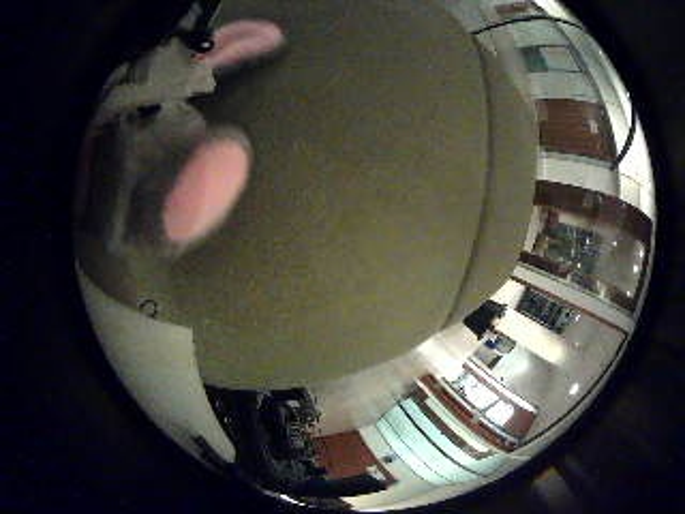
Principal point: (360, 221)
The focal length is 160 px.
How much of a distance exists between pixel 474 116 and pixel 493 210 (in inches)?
7.14

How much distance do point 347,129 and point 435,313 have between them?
0.31 meters

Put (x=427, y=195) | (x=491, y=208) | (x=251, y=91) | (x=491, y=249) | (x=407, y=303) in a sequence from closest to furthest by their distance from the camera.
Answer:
(x=251, y=91) < (x=427, y=195) < (x=407, y=303) < (x=491, y=208) < (x=491, y=249)

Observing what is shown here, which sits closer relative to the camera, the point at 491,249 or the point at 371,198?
the point at 371,198

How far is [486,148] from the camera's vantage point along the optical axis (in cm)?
21.0

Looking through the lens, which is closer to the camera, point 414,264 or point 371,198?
point 371,198

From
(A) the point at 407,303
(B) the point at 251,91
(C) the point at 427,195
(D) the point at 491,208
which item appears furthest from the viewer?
(D) the point at 491,208

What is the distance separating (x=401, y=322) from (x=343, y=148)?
23.8 cm

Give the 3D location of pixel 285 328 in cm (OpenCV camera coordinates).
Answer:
(-7.8, 11.2, 13.3)

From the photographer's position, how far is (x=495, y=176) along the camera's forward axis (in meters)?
0.24

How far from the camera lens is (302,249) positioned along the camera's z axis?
12.4 centimetres

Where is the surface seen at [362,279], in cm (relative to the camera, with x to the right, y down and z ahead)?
(0.0, 6.2, 15.7)

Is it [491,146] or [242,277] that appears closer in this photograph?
[242,277]

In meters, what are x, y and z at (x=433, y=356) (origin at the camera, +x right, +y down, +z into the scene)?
(0.850, 1.656, 1.427)

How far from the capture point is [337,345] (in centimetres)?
16.8

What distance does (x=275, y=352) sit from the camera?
0.13 m

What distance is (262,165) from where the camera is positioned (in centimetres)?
9.8

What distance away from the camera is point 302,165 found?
0.362ft

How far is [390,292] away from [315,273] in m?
0.10

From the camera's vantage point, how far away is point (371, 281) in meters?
0.16

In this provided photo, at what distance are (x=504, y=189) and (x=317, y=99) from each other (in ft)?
1.24

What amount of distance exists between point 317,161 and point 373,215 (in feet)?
0.22

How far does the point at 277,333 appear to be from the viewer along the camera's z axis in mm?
129
